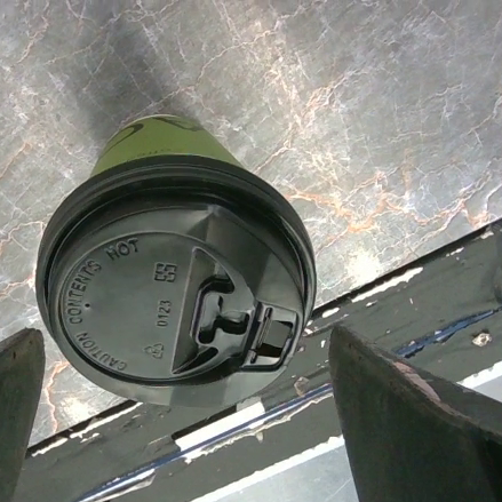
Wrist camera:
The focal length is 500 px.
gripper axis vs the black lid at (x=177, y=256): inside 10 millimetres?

no

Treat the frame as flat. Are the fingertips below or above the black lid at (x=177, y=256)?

below

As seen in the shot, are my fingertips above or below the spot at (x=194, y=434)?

above

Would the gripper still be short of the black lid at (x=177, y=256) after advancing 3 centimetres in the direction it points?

no

